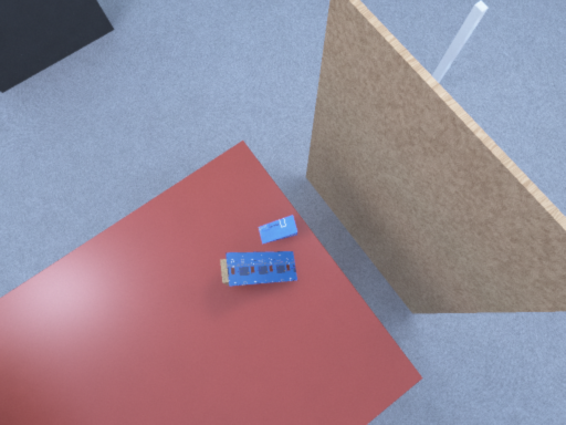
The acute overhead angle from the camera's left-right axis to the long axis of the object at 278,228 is 15°.
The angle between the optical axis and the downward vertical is 15°.
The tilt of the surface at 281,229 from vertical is 69°.
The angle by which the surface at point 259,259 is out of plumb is 53°.
